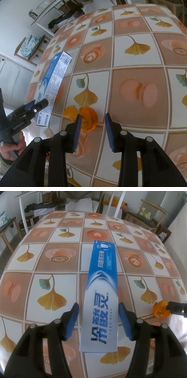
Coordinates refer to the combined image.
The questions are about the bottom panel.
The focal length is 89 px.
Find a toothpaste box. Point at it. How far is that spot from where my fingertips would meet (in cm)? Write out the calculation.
Where the fingertips would meet: pixel (98, 305), depth ≈ 13.1 cm
Toothpaste box: pixel (101, 294), depth ≈ 11.5 cm
Forward = object depth - fingertip depth = 11.5 - 13.1 = -1.6 cm
Right of the fingertips ≈ 0.4 cm
Down from the fingertips ≈ -1.9 cm
Total distance = √(forward² + right² + down²) = √((-1.6)² + 0.4² + (-1.9)²) = 2.5 cm
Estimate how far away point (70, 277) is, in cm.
15.7
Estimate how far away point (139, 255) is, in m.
0.24
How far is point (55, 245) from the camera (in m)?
0.19
